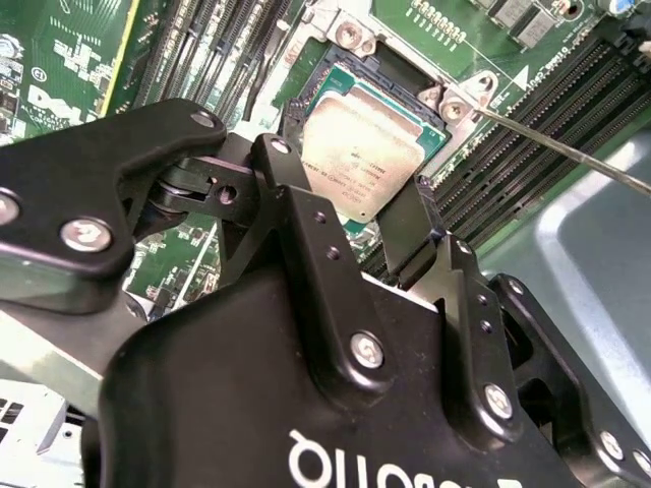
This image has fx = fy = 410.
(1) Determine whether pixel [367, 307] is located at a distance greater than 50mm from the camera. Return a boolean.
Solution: True
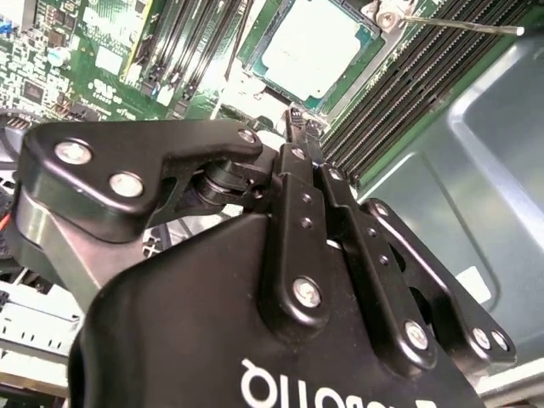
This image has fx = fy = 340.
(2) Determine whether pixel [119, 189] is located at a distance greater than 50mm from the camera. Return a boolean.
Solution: True
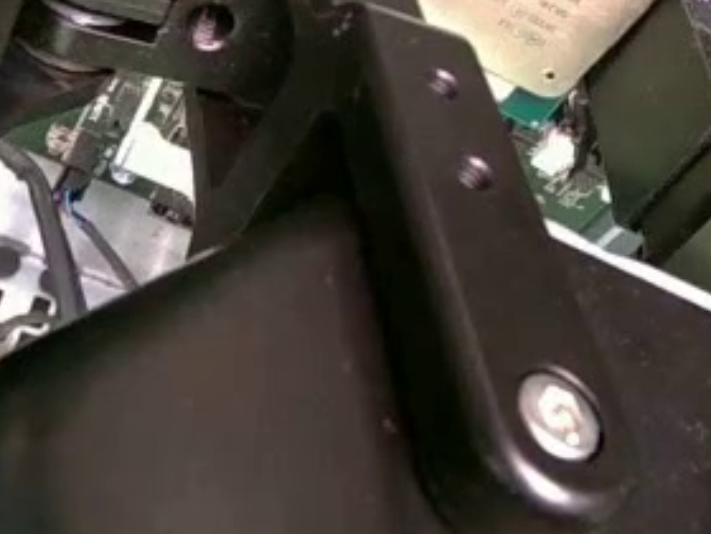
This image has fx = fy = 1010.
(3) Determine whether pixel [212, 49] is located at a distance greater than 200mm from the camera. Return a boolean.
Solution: False
